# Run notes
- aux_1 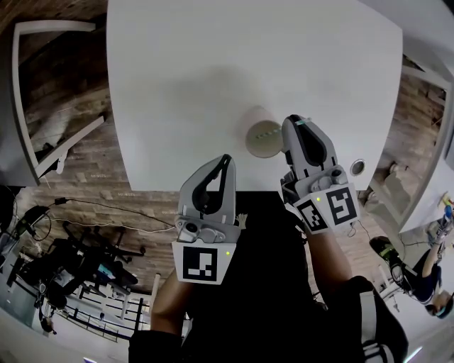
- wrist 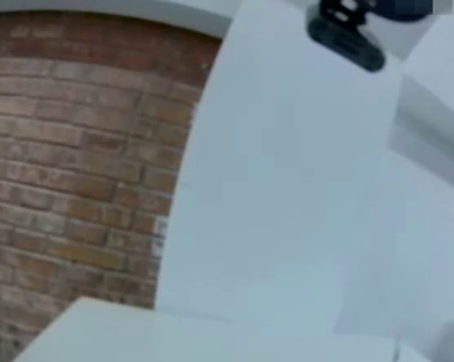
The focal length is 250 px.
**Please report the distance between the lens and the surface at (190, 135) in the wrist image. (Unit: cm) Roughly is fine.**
Roughly 48 centimeters from the viewpoint.

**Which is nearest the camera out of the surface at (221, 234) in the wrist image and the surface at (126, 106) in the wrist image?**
The surface at (221, 234) in the wrist image is the nearer one.

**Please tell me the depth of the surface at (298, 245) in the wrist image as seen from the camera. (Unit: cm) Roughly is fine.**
It's 47 centimeters away.

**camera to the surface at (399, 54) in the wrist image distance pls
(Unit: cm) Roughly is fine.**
The depth is 51 centimeters.

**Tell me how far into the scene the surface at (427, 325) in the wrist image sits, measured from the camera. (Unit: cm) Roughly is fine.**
Approximately 67 centimeters.

